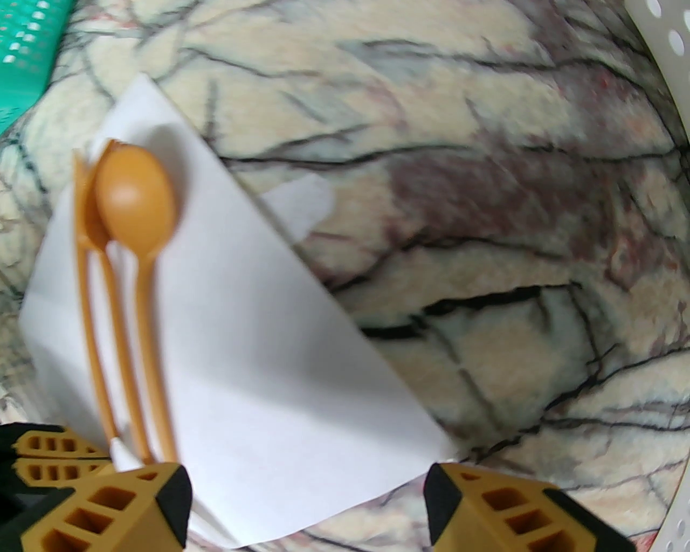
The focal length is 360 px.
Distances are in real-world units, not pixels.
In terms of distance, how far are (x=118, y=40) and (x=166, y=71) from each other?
0.059 m

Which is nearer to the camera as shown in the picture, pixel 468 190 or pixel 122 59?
pixel 468 190

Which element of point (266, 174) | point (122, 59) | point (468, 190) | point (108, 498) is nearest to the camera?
point (108, 498)

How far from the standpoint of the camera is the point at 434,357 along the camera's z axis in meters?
0.101

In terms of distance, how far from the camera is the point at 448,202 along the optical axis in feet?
0.312

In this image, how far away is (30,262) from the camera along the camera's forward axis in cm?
18.6

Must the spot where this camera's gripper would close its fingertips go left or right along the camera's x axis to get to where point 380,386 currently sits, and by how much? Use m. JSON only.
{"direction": "right", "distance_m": 0.019}

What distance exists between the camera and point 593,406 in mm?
81

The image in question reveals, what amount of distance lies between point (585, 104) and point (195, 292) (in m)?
0.150

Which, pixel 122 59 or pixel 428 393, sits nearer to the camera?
pixel 428 393

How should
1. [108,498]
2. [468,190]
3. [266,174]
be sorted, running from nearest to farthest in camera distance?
1. [108,498]
2. [468,190]
3. [266,174]

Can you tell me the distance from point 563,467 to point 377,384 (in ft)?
0.250

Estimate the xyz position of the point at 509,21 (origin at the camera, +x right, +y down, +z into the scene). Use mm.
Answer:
(65, -84, 78)

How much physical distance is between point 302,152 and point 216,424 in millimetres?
106

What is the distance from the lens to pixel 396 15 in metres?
0.092

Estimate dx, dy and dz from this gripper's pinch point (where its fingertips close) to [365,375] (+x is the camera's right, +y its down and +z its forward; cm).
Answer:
(1.5, -1.9, 1.9)

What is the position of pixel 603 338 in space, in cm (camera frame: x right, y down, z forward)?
(8.9, 1.8, 8.0)

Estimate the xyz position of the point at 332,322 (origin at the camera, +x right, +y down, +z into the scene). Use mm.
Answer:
(7, 13, 112)

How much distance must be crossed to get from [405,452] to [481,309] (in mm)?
53

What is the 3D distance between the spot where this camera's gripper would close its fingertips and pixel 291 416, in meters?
0.032

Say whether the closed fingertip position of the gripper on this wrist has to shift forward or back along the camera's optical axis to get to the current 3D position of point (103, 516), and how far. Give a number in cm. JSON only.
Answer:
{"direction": "back", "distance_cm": 3.3}

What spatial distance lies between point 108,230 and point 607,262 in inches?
7.27

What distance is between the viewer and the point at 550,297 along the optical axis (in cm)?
8.6

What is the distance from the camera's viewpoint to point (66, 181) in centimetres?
16.1

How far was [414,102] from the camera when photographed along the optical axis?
0.312ft

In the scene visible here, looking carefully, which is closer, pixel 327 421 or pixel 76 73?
pixel 327 421

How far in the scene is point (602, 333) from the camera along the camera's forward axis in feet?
0.262
